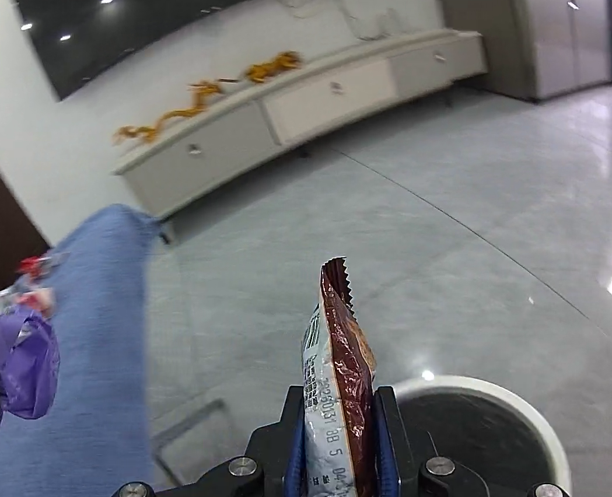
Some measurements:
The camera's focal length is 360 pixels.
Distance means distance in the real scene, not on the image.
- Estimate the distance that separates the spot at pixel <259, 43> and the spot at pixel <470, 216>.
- Estimated: 124cm.
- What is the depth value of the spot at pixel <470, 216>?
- I'd estimate 93cm.
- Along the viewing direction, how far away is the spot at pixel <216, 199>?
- That's 165cm.
